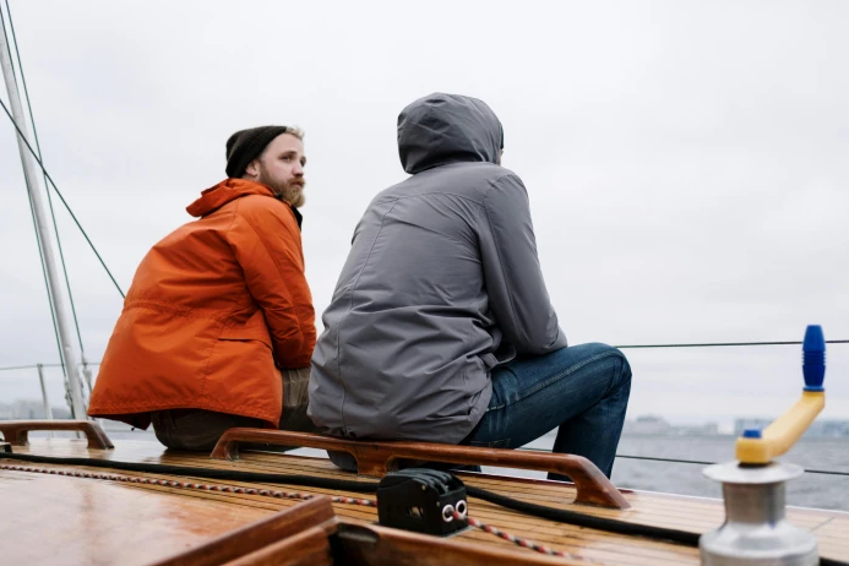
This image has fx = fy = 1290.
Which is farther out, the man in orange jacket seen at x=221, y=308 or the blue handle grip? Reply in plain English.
The man in orange jacket is further.
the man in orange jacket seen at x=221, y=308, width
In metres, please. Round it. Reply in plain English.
Approximately 0.5 m.
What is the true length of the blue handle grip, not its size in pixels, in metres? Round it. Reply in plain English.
Around 0.1 m, longest side.
